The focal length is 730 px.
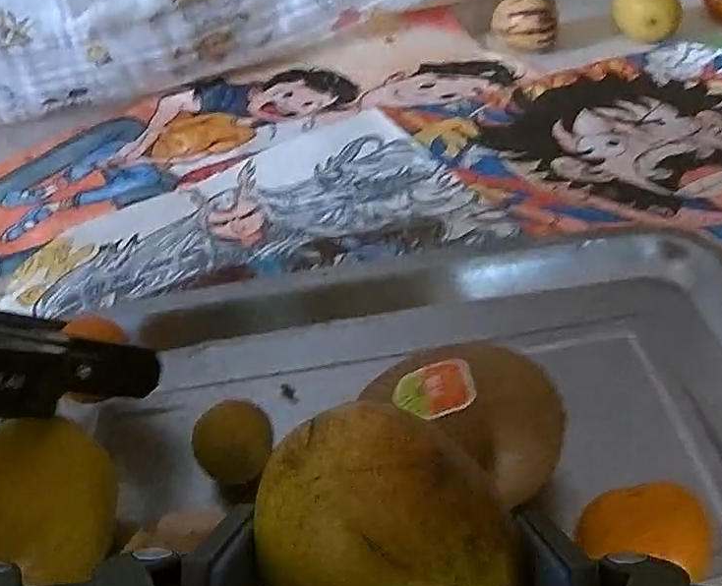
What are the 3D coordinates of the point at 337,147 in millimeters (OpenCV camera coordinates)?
(-14, -84, 421)

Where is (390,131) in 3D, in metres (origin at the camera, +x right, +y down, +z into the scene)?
(0.017, -0.096, 0.431)

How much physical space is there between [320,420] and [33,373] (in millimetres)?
102

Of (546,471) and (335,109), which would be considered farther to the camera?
(335,109)

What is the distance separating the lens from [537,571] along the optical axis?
11.3cm

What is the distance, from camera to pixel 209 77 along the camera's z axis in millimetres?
527

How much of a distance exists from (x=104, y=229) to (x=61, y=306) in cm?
7.9

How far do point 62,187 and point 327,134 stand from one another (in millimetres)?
181

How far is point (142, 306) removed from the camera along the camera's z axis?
30.5 cm

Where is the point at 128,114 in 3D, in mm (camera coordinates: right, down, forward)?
(-176, -137, 529)

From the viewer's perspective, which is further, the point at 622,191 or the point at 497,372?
the point at 622,191

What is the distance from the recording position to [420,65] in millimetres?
543

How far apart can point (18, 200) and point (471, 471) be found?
42.9cm

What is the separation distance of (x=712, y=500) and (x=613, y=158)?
0.237 metres

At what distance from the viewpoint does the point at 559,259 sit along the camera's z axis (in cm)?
29.8

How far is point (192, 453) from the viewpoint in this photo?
255 mm

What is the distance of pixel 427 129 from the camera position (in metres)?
0.432

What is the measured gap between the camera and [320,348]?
0.289 metres

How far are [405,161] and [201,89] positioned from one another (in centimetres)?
21.1

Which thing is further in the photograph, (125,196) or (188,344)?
(125,196)

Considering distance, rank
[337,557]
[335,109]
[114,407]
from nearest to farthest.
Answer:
[337,557] → [114,407] → [335,109]

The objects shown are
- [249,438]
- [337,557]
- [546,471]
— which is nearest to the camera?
[337,557]

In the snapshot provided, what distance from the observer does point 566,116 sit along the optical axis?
0.441 meters
